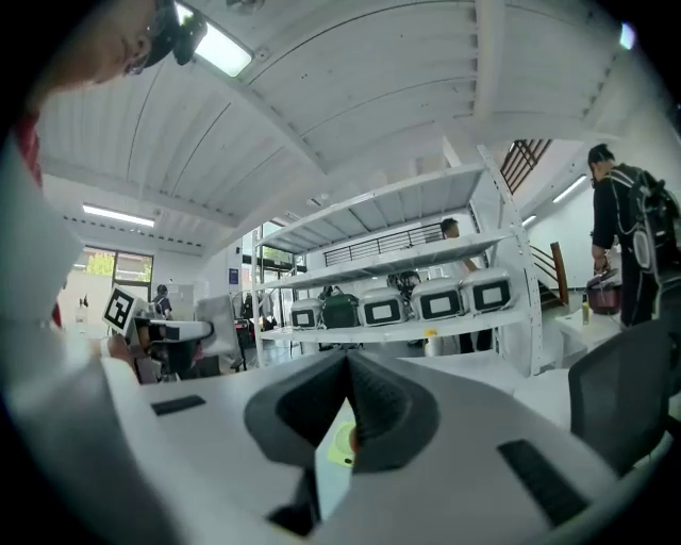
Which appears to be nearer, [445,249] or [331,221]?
[445,249]

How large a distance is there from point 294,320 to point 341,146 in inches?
77.72

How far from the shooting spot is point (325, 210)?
3.629 feet

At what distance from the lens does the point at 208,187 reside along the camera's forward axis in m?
1.721

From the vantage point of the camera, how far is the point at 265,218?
8.070 ft

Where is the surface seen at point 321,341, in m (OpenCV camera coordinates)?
(-0.158, 0.468, 0.985)

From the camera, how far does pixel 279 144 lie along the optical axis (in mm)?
1440

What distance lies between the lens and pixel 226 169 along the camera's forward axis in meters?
1.549

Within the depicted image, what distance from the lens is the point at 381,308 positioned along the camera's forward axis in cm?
105.8

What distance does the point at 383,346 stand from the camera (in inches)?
107.74

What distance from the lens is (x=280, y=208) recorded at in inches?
88.35

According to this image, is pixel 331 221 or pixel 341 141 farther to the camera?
pixel 341 141

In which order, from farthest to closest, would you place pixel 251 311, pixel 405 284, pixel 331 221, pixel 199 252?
pixel 251 311 → pixel 199 252 → pixel 405 284 → pixel 331 221

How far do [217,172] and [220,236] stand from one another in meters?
1.796

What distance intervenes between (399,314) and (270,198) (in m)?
2.461

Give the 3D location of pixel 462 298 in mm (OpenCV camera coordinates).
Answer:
(701, 176, 834)

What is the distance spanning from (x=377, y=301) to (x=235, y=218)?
304.5 centimetres
